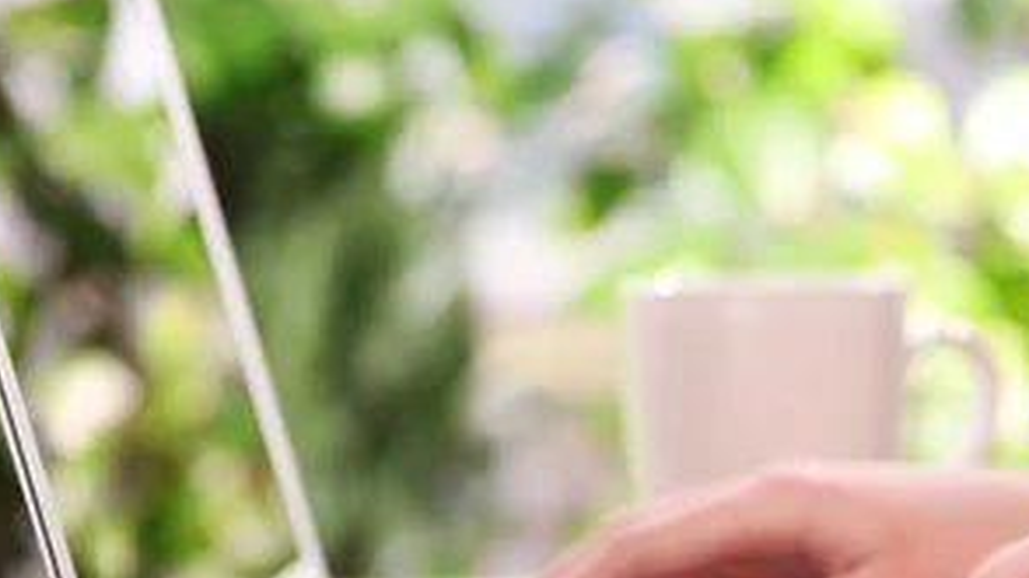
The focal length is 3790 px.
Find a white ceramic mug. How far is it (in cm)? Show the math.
Pixel: (778, 373)
Opposite edges: (628, 383), (992, 362)
Apparent size = sqrt((992 - 628)^2 + (383 - 362)^2) = 365 px
Physical size: about 9.9 cm
Depth = focal length * physical size / apparent size = 3790 * 9.9 / 365 = 102.8 cm
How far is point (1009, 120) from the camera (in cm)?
145.4
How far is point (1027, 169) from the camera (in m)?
1.453
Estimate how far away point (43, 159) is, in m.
1.176
